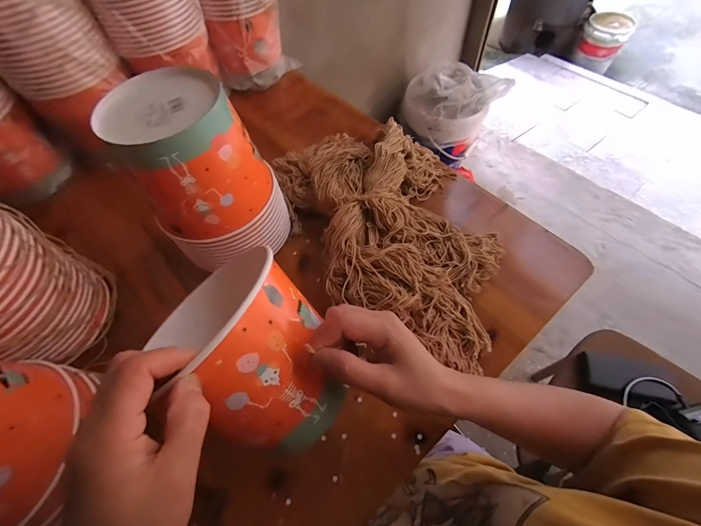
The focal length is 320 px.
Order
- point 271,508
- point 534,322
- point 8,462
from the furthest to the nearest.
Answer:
point 534,322, point 271,508, point 8,462

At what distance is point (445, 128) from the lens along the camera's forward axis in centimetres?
113.3

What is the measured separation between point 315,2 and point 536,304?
91.6cm

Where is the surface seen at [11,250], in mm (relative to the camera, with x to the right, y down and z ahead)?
(-354, -13, 334)

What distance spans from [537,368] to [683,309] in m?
0.548

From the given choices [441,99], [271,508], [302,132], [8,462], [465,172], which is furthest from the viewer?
[465,172]

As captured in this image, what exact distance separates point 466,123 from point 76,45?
107.3 cm

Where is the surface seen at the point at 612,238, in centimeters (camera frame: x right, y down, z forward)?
(100.1, -9.3, 122.1)

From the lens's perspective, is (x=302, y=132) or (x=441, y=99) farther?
(x=441, y=99)

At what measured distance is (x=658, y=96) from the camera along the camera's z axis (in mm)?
1984

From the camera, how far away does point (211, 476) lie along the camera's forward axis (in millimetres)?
335

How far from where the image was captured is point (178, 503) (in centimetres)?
17.1

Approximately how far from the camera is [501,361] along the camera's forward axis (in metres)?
0.381

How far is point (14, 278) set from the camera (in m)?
0.334

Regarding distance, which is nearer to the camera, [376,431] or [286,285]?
[286,285]

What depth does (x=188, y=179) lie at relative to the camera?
32.9cm

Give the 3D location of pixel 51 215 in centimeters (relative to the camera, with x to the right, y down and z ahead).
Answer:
(-54.0, -8.6, 57.8)

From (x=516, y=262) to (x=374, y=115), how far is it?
109.6cm

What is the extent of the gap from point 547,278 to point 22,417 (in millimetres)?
574

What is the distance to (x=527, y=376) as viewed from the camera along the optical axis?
101.9cm

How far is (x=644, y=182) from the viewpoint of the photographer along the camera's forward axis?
1.480 m

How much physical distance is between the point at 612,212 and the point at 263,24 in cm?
140.3

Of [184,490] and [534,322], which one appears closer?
[184,490]
